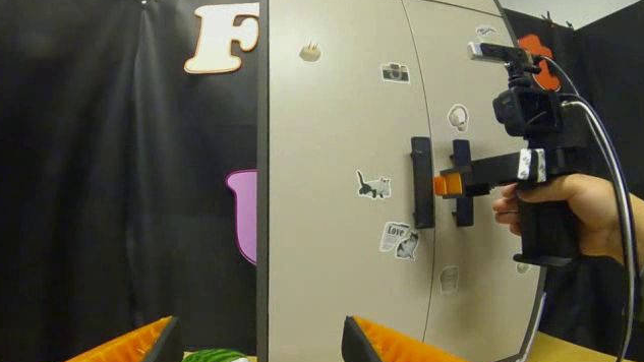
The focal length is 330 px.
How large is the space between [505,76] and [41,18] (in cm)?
89.9

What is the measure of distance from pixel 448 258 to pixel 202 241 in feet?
2.177

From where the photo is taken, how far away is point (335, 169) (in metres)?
0.462

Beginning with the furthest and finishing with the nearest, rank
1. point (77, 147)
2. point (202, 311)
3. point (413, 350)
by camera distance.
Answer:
point (202, 311) → point (77, 147) → point (413, 350)

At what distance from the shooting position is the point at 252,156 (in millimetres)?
907

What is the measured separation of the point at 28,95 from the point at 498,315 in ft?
3.153

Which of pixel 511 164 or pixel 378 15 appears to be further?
pixel 378 15

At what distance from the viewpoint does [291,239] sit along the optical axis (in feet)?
1.449

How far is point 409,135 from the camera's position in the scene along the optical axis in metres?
0.487

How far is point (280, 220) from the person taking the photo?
0.441 m

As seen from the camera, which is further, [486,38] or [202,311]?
[202,311]

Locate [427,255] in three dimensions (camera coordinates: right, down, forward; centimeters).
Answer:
(16.7, 12.9, 47.5)

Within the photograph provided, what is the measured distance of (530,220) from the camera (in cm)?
32.7

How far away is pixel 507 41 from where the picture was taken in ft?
1.819

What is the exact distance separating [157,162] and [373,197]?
0.677 metres

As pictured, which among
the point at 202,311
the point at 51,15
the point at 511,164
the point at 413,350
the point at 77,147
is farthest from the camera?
the point at 202,311

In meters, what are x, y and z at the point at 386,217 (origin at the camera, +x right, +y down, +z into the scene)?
(0.095, 0.059, 0.468)

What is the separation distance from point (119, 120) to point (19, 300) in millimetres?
652

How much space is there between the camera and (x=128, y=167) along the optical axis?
2.736 ft

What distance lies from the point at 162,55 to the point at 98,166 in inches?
19.12

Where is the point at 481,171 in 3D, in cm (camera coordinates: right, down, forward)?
(18.1, -1.2, 33.6)

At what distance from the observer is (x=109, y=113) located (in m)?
0.731
